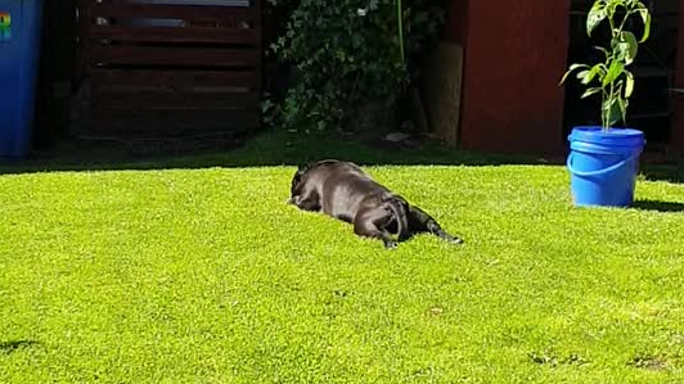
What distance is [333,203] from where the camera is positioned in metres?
5.69

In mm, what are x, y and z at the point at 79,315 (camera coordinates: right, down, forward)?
(-911, 428, 4094)

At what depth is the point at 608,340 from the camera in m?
4.01

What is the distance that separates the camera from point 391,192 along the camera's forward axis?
19.4ft

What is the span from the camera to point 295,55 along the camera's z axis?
336 inches

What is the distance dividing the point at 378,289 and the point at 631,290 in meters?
0.97

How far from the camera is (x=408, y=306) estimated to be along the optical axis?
429 centimetres

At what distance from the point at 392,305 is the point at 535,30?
435 cm

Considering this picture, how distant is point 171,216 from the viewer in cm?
562

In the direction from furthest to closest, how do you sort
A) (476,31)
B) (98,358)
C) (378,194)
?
(476,31) > (378,194) > (98,358)

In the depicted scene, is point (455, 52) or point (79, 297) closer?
point (79, 297)

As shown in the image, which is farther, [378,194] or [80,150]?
[80,150]

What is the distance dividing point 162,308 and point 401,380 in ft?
3.34

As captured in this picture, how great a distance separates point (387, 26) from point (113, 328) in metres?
4.79

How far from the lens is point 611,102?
6090 millimetres

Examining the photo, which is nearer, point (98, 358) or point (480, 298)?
point (98, 358)

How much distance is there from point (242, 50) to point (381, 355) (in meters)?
5.51

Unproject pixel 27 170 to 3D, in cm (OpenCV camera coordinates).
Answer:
(-190, -13, 715)

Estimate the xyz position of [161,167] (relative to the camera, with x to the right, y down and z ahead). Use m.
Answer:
(-1.09, -0.15, 7.17)

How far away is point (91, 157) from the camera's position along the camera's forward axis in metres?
8.12

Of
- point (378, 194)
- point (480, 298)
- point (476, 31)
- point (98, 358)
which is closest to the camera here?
point (98, 358)

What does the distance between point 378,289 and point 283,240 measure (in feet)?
2.74

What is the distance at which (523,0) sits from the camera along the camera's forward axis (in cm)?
818
